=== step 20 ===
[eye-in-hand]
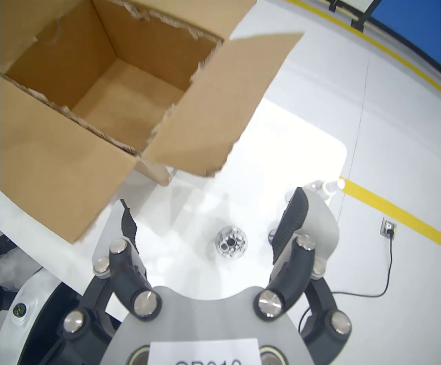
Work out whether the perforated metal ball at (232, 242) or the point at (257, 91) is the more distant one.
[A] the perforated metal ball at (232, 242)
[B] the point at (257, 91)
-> A
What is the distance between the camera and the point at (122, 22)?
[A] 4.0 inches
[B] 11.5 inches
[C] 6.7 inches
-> B
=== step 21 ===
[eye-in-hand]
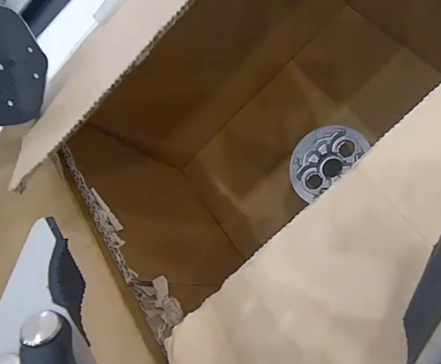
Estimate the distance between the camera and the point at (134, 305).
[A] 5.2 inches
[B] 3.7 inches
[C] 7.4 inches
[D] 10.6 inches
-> C
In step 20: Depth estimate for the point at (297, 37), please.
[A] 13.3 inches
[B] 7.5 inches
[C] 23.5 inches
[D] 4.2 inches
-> B
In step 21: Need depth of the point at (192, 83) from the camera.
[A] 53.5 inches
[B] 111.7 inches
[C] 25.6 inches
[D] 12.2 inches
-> D
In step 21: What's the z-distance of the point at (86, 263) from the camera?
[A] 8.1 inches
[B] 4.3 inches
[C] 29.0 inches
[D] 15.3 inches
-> A
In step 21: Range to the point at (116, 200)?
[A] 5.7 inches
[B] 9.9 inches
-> B
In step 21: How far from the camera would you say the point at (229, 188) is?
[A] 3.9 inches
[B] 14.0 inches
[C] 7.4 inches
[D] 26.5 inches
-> B
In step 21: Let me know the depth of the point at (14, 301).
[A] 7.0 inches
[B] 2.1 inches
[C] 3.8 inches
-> C
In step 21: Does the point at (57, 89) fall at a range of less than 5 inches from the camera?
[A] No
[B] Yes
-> A
